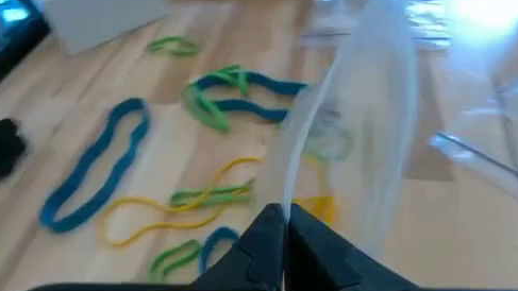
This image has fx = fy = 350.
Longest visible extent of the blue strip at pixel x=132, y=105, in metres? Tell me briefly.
Around 0.15 metres, longest side.
